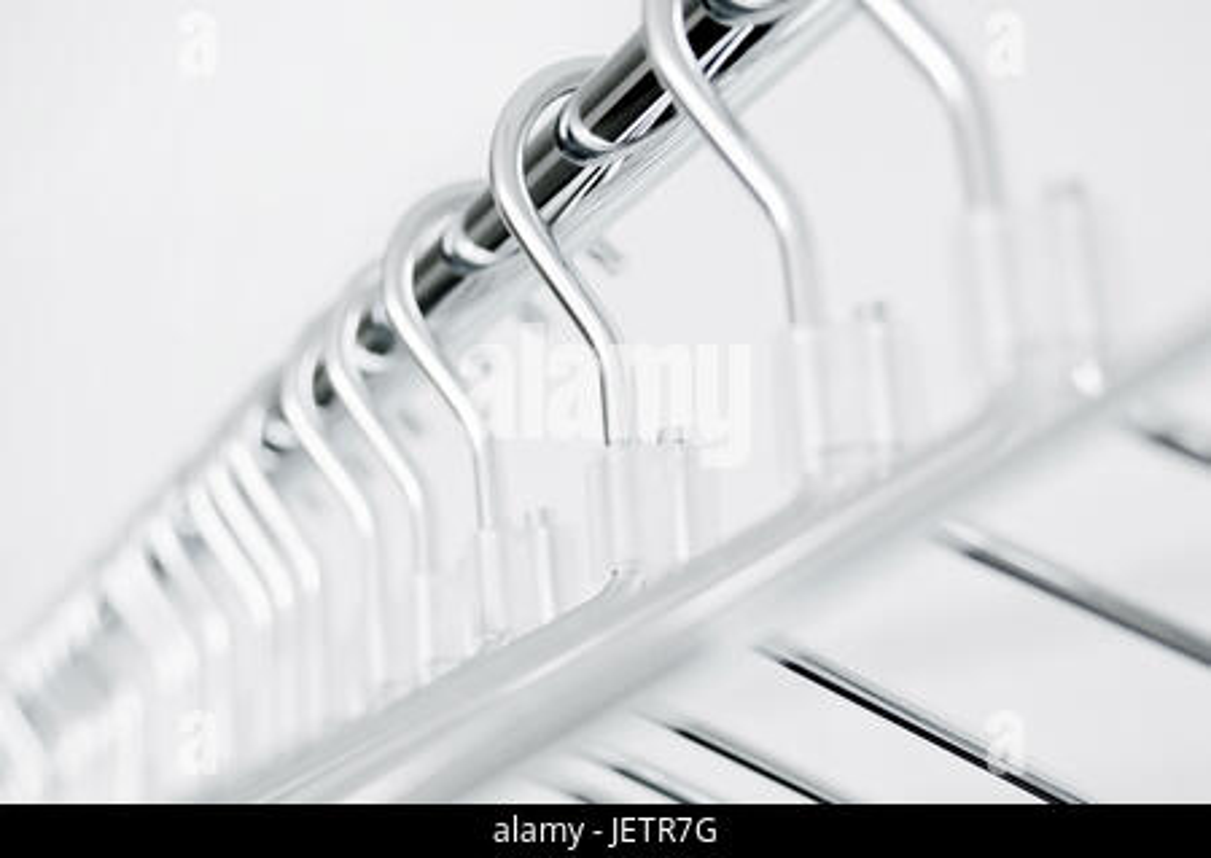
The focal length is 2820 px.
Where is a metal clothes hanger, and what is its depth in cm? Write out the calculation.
Location: (577, 307)
Opposite edges: (523, 87), (641, 582)
Apparent size = sqrt((641 - 523)^2 + (582 - 87)^2) = 509 px
Real size: about 10.5 cm
Distance = focal length * real size / apparent size = 2820 * 10.5 / 509 = 58.2 cm
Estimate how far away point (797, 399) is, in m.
0.480
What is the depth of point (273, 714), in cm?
76.2
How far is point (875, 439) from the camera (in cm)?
46.7
